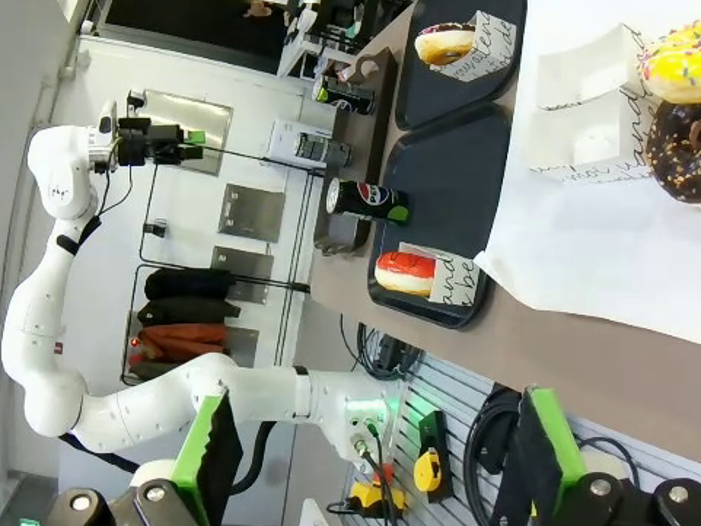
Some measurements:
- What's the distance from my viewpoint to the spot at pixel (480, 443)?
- Estimated at 28.7 inches.
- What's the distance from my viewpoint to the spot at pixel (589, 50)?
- Estimated at 14.4 inches.
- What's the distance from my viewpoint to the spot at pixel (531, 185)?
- Estimated at 17.7 inches.
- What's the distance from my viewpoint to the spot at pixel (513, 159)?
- Estimated at 18.2 inches.
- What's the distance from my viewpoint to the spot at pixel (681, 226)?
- Estimated at 12.1 inches.
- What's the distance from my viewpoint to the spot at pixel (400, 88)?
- Estimated at 33.7 inches.
